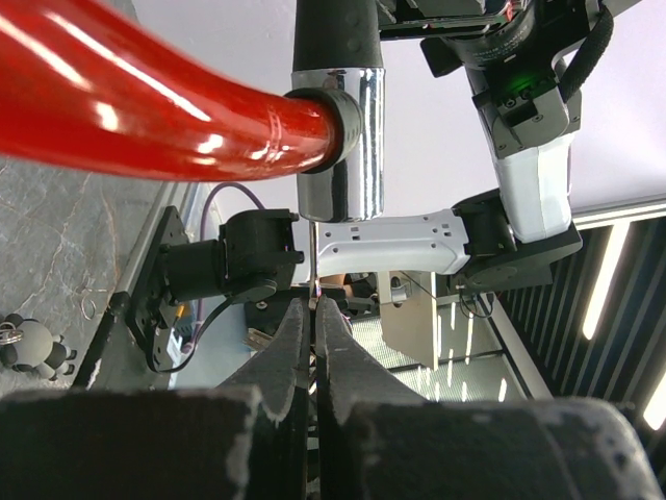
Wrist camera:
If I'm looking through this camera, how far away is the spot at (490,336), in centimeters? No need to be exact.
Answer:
I'd say 446 cm.
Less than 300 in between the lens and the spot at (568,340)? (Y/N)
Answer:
Y
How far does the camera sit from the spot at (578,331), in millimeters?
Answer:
Roughly 3480 mm from the viewpoint.
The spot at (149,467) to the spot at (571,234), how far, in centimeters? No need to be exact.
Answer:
Looks like 50 cm.
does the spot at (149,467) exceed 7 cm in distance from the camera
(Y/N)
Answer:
N
